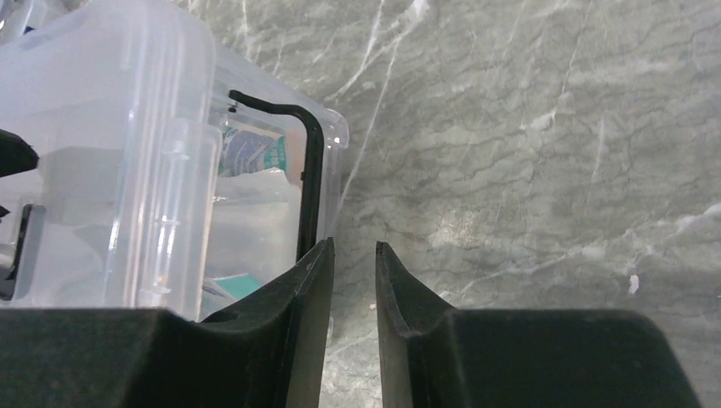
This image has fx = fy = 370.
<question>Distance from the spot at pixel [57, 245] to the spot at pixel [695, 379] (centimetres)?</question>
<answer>25.4 centimetres</answer>
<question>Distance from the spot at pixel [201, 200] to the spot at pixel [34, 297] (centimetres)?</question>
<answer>8.8 centimetres</answer>
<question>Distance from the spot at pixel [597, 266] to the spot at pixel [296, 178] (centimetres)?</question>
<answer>15.2 centimetres</answer>
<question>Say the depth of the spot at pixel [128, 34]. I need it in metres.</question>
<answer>0.129 metres</answer>
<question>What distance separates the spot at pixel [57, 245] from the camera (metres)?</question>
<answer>0.139 metres</answer>
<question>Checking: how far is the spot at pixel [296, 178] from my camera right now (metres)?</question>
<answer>0.200 metres</answer>
